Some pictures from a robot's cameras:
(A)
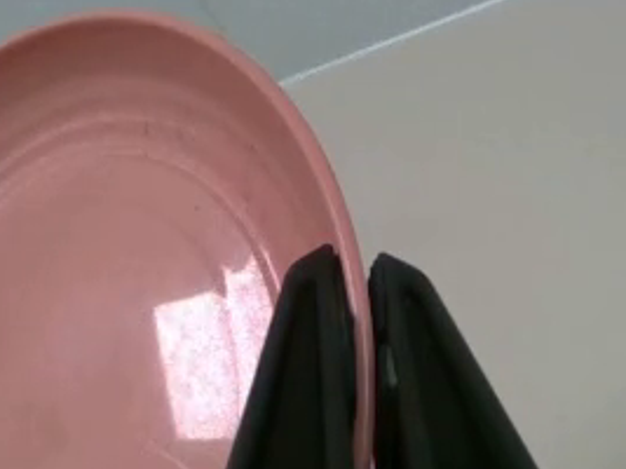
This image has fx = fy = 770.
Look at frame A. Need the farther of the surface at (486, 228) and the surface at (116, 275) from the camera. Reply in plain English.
My answer is the surface at (486, 228).
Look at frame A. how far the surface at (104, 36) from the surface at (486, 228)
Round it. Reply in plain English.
My estimate is 32 centimetres.
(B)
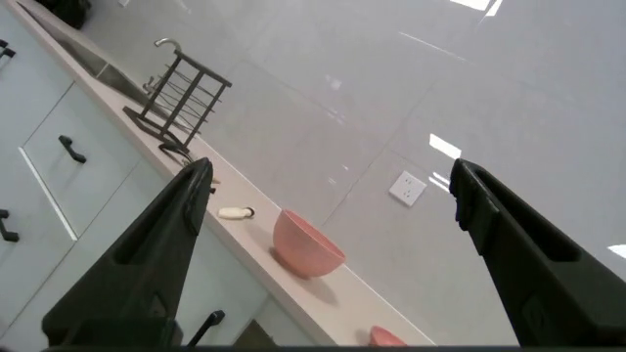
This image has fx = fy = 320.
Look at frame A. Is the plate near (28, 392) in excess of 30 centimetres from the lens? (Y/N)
N
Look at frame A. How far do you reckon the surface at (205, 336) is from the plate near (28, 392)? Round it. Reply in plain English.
That's roughly 5 centimetres.
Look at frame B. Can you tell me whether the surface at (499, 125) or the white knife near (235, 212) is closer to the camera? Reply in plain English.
Should be the white knife near (235, 212).
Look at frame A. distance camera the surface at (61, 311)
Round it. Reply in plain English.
The depth is 17 centimetres.
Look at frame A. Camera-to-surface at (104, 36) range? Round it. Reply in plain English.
Close to 16 centimetres.
